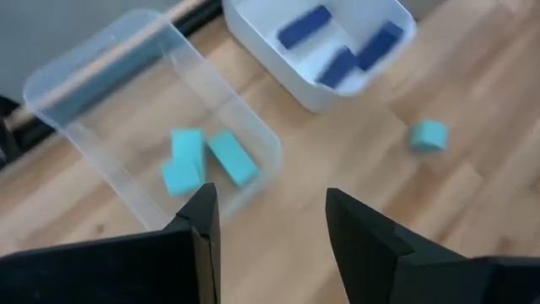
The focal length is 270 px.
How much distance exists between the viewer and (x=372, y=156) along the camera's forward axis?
1.149 ft

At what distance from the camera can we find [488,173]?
0.372m

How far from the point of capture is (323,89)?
27.9cm

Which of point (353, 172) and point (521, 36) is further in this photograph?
point (521, 36)

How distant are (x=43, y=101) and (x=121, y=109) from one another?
72mm

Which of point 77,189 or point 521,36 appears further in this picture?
point 521,36

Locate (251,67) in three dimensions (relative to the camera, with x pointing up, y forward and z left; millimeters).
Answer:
(110, 348, 27)

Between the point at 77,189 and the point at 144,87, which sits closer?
the point at 77,189

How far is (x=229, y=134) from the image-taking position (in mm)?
304

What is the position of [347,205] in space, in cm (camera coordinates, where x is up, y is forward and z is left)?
(-1.6, 8.6, -2.4)

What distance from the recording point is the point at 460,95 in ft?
1.283

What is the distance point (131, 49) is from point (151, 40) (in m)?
0.025

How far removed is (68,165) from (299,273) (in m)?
0.278

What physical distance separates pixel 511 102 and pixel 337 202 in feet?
1.531

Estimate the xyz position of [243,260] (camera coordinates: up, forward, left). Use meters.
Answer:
(-0.117, 0.301, 0.031)

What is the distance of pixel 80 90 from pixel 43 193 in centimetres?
11.5

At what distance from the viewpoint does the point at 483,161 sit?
1.228 ft

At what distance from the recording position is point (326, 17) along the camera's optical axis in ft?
1.174

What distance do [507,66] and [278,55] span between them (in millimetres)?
375

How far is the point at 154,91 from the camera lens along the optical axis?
1.057 feet

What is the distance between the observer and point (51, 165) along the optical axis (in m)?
0.289

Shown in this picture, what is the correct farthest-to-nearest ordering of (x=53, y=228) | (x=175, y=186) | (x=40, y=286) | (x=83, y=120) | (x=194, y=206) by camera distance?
(x=83, y=120)
(x=53, y=228)
(x=175, y=186)
(x=194, y=206)
(x=40, y=286)

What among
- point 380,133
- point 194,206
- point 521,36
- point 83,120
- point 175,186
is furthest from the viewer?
point 521,36
